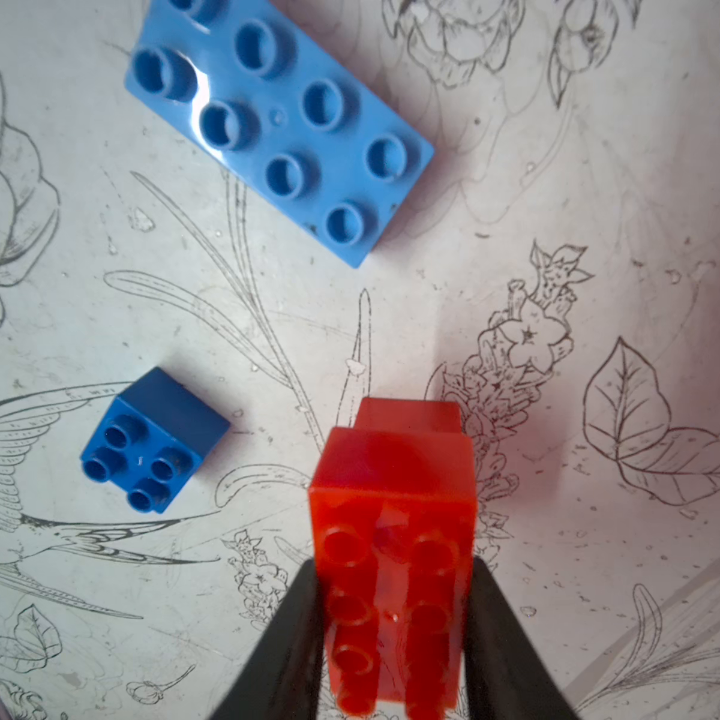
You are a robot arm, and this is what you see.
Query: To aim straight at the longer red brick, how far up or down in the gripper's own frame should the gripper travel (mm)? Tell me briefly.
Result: Around 20 millimetres up, I think.
